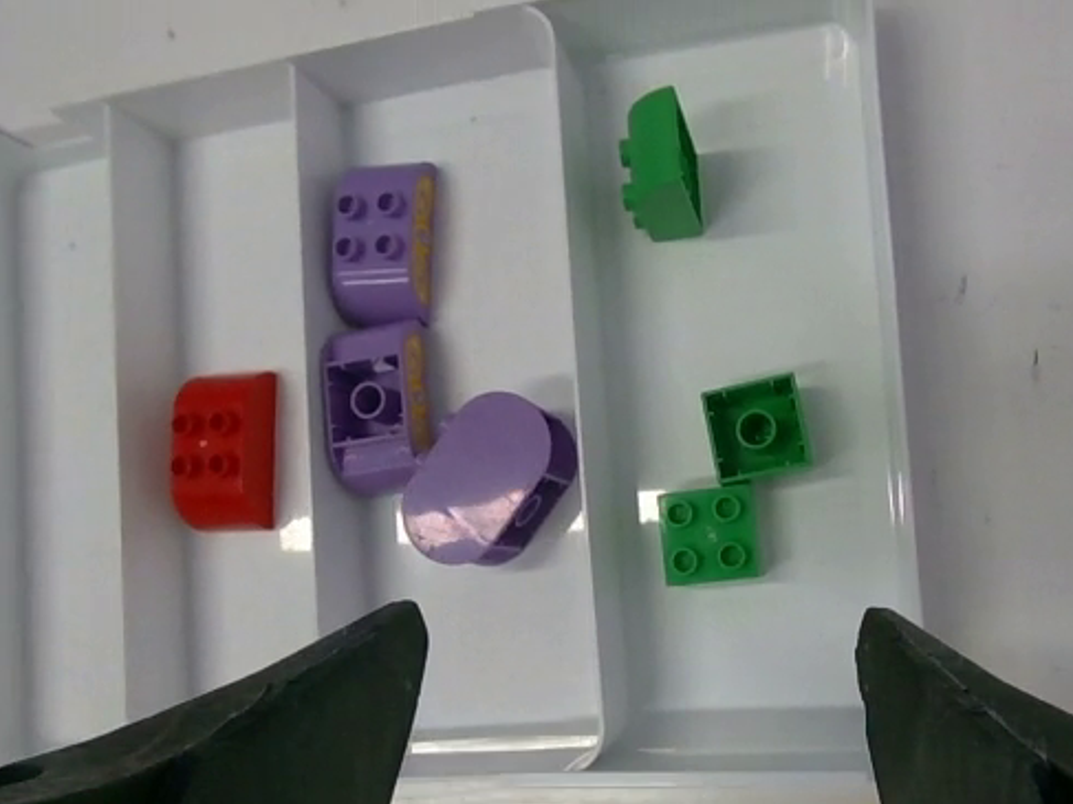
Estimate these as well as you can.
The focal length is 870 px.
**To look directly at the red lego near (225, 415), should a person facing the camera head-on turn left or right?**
Right.

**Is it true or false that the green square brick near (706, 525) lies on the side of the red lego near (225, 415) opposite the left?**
True.

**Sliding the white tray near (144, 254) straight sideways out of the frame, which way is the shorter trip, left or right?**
Left.

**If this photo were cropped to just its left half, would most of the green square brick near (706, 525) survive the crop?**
No.

